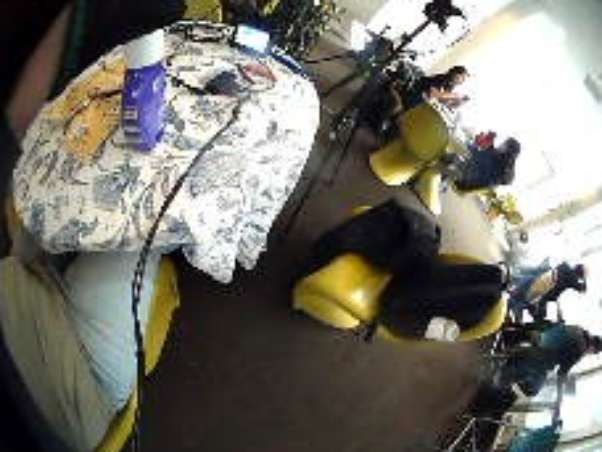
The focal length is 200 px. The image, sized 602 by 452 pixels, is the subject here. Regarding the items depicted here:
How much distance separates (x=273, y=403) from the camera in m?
0.77

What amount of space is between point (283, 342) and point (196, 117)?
1.01m

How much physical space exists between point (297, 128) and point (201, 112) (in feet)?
0.66

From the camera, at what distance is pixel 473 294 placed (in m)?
0.46

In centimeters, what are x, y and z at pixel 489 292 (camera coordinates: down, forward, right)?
(20.2, 43.1, 59.3)

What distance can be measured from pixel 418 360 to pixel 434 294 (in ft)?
3.42

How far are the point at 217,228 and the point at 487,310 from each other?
2.524 ft

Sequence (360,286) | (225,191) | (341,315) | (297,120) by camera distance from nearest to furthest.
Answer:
(225,191) → (297,120) → (360,286) → (341,315)

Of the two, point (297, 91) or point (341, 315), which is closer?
point (297, 91)

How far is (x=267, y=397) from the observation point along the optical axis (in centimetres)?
78.1

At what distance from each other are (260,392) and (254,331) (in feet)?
1.04

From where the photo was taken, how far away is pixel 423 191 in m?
1.76

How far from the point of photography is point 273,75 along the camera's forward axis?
47.1 centimetres

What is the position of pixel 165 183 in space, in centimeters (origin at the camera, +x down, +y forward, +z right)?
(-6.4, 26.6, -20.1)

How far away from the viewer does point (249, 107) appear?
39.7cm

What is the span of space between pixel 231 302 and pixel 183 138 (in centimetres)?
86.0

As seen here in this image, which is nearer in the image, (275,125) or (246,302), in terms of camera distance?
(275,125)

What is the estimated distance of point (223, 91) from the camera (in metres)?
0.38

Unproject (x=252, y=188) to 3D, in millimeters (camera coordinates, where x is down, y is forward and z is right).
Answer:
(-62, 336, -83)

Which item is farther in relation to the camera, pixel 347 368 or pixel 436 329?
pixel 347 368

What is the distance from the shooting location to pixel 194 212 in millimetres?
268

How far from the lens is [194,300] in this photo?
2.970 feet

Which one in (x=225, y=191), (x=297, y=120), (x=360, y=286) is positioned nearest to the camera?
(x=225, y=191)
